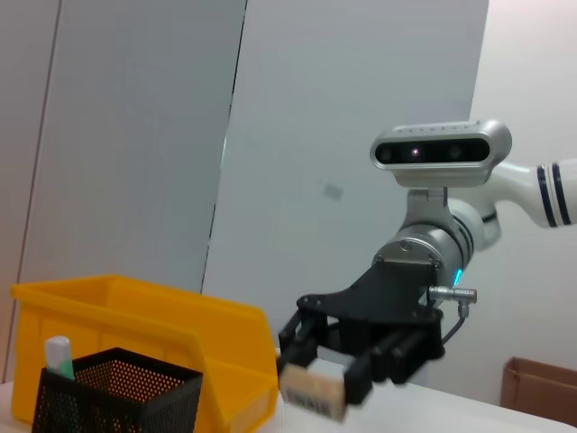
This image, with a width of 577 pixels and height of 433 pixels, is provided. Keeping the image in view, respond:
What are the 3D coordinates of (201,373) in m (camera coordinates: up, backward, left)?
(-0.102, -0.364, 0.053)

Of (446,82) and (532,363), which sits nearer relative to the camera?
(446,82)

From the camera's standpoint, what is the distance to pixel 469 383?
2792mm

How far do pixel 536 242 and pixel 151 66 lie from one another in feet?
8.18

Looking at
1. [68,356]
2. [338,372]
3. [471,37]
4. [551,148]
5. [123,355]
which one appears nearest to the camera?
[68,356]

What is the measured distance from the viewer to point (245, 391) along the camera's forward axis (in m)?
0.54

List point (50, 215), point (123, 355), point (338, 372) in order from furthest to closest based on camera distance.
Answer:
point (338, 372) → point (50, 215) → point (123, 355)

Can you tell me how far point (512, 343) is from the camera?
2773 millimetres

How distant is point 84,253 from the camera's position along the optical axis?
2.164 ft

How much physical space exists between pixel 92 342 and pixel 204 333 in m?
0.13

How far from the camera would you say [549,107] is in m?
2.65

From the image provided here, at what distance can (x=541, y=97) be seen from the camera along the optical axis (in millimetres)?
2649

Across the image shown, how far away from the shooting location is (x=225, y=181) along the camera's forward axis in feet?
3.13

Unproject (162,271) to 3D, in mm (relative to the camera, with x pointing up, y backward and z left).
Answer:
(-78, -830, 181)

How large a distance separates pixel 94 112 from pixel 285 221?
403 mm

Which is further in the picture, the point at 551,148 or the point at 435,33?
the point at 551,148

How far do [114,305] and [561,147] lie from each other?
8.485ft

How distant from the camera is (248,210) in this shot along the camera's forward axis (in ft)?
3.13

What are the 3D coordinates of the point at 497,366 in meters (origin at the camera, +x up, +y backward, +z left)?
(-0.740, -2.778, -1.075)

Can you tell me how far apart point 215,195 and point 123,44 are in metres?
0.34

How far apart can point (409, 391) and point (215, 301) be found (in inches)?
13.95

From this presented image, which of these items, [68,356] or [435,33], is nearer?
[68,356]

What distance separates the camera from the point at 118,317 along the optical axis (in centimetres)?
44.8
